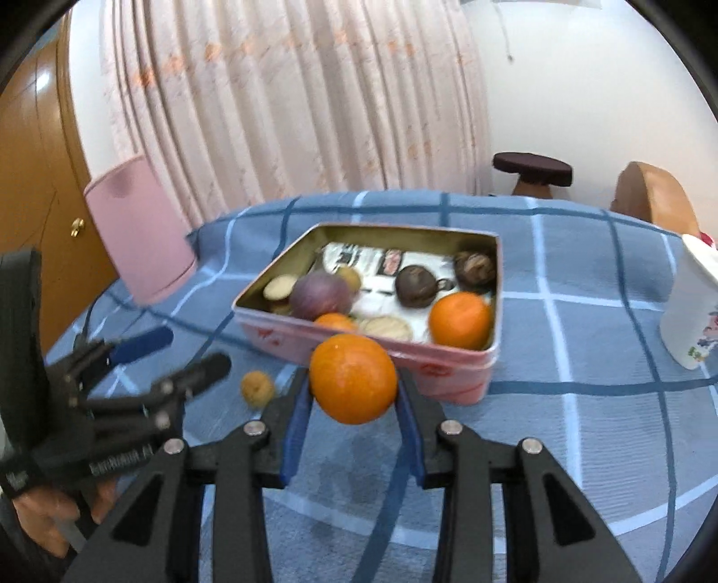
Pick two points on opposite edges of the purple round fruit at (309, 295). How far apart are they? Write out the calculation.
Actual span: about 5.0 cm
Edges: (288, 300), (348, 287)
Span in the image = sqrt((348 - 288)^2 + (300 - 287)^2) = 61 px
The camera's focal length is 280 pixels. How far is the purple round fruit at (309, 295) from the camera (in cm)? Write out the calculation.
Depth = focal length * actual span / span in the image = 280 * 5.0 / 61 = 23.0 cm
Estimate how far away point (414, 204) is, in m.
0.295
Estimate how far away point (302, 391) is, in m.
0.097
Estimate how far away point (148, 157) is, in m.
0.655
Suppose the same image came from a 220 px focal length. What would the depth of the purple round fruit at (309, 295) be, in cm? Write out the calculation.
Depth = focal length * actual span / span in the image = 220 * 5.0 / 61 = 18.0 cm
